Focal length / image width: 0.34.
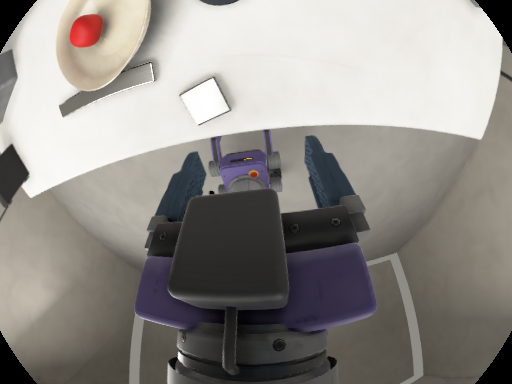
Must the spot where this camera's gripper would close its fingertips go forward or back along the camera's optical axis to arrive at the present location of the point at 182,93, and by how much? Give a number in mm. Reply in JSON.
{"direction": "forward", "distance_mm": 31}

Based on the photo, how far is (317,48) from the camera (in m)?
0.15

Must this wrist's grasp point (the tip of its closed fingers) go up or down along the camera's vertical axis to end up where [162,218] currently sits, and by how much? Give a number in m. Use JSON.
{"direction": "down", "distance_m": 0.049}

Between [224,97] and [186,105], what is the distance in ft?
0.17

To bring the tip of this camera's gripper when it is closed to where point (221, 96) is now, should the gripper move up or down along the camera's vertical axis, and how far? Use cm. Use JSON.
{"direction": "up", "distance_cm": 8.6}

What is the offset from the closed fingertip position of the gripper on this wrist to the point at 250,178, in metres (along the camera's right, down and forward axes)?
(-0.023, -0.032, 0.692)

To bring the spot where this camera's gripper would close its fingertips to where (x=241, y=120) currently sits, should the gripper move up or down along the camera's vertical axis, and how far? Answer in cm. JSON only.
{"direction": "up", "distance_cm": 6.5}

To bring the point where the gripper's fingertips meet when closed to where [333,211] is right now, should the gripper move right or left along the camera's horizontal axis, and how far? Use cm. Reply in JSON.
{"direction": "right", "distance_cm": 3.7}

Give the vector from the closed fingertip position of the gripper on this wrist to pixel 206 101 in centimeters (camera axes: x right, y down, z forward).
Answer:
(-5.9, -8.2, 4.1)

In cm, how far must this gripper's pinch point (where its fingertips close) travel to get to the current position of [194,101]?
11.9

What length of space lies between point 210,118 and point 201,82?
51mm

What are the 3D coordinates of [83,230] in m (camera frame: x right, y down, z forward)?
(-3.165, 0.706, 2.050)

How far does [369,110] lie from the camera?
207mm

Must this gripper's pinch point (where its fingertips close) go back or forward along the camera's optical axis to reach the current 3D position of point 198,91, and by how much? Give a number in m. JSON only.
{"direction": "forward", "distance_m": 0.031}

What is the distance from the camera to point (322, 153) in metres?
0.12

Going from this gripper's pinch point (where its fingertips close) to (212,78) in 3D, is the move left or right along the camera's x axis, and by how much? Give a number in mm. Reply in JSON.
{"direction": "left", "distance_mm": 49}

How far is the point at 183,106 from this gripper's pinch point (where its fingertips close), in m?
0.14

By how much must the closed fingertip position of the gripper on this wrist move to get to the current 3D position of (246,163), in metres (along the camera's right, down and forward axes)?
(-0.041, -0.100, 0.655)

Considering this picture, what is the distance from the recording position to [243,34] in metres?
0.14

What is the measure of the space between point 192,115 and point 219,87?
53 millimetres
